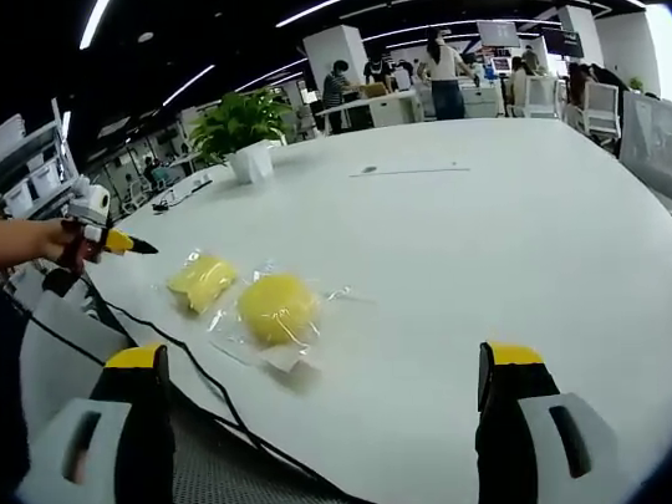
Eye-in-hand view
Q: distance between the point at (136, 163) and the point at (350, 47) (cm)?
563.3 cm

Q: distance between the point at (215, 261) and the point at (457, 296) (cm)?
33.4 cm

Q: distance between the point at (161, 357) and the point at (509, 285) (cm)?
30.0 cm

